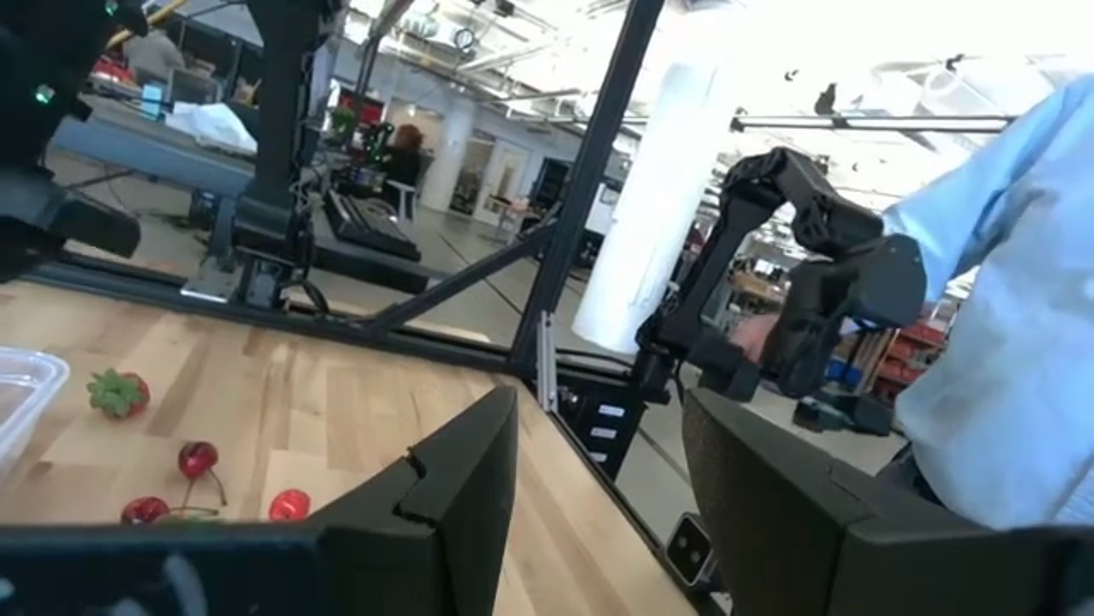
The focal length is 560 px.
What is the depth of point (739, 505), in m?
0.081
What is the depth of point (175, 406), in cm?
44.4
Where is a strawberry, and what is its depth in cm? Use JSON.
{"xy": [120, 392], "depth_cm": 41.4}
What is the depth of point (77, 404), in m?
0.406
